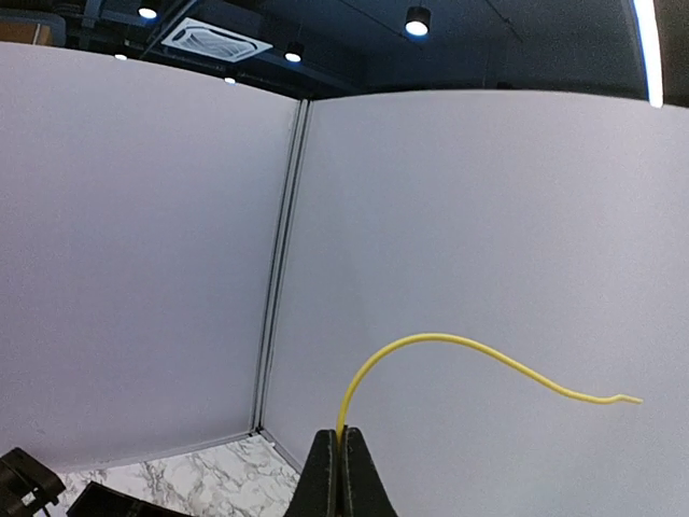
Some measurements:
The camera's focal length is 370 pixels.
If I'm looking through this camera, how far away is the dark ceiling located at (517, 44)? The estimated depth of the dark ceiling located at (517, 44) from the camera is 3.316 m.
How far is the square vent located at (221, 40) away from the spot at pixel (94, 380)? The distance from the square vent located at (221, 40) to the spot at pixel (94, 380) is 3.979 m.
which one closer to camera, the square vent located at (221, 40) or the spot at pixel (55, 477)? Looking at the square vent located at (221, 40) and the spot at pixel (55, 477), what sits nearer the lens is the spot at pixel (55, 477).
What is the distance between the camera and the spot at pixel (408, 382)? From the lens, the spot at pixel (408, 382) is about 0.666 m away.
